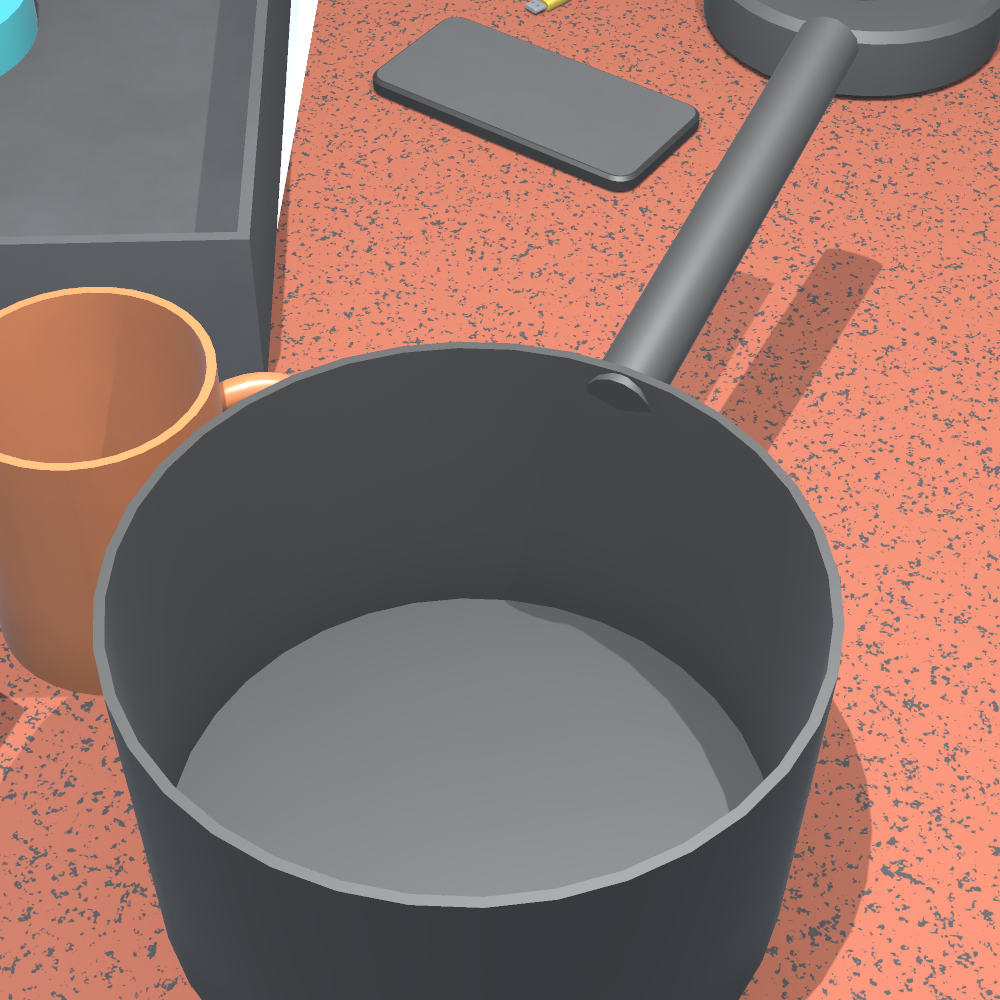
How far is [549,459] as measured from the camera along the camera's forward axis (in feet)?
2.017

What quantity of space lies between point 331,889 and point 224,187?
0.445 metres

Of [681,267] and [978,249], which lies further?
[978,249]

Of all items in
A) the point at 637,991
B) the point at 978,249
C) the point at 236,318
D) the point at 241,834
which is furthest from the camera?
the point at 978,249

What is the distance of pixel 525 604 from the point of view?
26.09 inches

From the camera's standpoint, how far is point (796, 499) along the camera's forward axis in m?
0.543

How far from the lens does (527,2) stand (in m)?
0.939

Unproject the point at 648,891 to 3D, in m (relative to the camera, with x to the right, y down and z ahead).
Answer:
(0.036, 0.094, 0.464)

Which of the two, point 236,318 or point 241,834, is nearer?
point 241,834

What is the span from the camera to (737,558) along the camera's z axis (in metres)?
0.588

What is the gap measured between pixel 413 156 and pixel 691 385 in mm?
186

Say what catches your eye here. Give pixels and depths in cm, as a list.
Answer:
- phone (538, 103): 86.5 cm

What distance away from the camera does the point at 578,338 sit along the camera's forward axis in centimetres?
76.6

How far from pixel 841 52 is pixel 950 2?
247 millimetres

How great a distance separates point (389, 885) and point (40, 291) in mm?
261

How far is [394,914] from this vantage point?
0.455 metres

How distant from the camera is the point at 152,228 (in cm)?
80.8

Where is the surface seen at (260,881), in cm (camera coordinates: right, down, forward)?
(-5.8, 9.2, 46.6)
